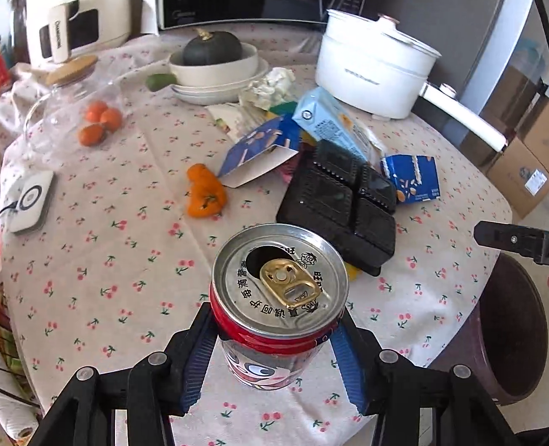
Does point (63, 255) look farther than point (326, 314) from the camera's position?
Yes

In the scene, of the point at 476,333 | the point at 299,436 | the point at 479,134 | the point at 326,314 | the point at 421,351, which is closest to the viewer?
the point at 326,314

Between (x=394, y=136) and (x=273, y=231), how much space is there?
0.410 metres

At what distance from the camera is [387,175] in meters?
0.277

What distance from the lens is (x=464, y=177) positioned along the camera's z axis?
1.261 feet

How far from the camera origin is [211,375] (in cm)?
16.9

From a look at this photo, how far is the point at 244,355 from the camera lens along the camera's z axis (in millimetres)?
94

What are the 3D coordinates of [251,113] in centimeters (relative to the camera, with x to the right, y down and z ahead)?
(-3.2, -15.5, 34.3)

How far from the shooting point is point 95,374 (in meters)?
0.058

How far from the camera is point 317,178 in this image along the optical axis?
0.716 ft

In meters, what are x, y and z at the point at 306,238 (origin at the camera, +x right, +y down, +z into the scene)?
(0.013, 0.006, 0.105)

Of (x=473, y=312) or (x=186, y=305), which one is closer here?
(x=186, y=305)

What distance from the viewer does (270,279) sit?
92mm

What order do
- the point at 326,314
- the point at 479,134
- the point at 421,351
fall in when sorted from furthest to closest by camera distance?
the point at 479,134, the point at 421,351, the point at 326,314

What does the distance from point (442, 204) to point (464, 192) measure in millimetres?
92

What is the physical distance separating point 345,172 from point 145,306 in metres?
0.219

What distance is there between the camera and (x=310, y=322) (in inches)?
3.23

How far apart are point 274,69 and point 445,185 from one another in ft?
1.063

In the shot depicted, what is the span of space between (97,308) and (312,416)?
204mm

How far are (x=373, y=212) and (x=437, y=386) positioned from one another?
18.4 cm

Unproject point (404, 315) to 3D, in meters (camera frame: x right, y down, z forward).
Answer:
(0.128, 0.088, 0.217)

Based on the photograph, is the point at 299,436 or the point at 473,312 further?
the point at 473,312

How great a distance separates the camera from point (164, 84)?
0.334 meters
